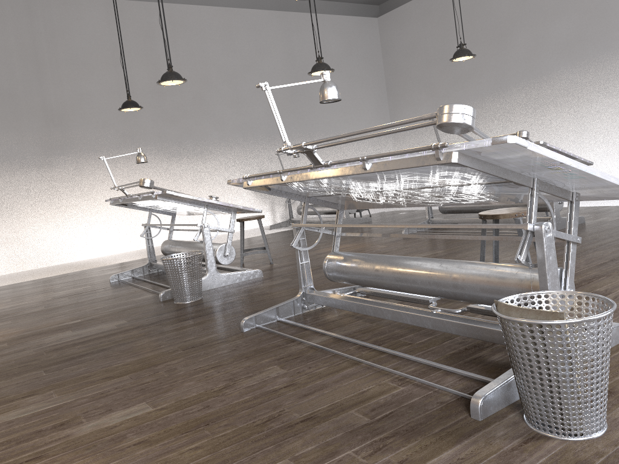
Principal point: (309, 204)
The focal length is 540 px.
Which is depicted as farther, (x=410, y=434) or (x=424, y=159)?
(x=424, y=159)

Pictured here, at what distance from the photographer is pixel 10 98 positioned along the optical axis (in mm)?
8337

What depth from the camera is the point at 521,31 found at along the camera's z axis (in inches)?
379

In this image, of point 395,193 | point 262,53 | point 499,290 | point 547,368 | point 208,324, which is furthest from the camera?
point 262,53

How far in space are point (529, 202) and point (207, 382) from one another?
62.8 inches

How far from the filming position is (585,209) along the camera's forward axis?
21.9 ft

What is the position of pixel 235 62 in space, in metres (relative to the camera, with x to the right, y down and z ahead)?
(-1.45, -2.78, 10.51)

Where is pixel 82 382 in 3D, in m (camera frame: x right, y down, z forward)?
(-1.13, 0.89, 2.66)

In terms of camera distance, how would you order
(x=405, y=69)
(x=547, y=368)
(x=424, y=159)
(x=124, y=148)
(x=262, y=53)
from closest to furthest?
1. (x=547, y=368)
2. (x=424, y=159)
3. (x=124, y=148)
4. (x=262, y=53)
5. (x=405, y=69)

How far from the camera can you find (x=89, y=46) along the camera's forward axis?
9.01 m

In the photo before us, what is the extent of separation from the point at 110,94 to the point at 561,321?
8.99m

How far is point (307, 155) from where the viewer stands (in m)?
2.46

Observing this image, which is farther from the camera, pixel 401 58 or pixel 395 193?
pixel 401 58

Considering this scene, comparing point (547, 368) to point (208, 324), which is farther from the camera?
point (208, 324)

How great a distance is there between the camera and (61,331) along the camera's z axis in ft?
12.6

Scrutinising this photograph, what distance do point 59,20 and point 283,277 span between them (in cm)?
663

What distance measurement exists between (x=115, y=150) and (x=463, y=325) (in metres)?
8.06

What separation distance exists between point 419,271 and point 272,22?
9327mm

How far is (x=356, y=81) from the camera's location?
12.2m

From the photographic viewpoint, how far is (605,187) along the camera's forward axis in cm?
206

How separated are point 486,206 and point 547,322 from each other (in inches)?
193

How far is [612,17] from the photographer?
832cm

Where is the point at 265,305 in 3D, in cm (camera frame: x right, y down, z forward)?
(-32, 72, 381)
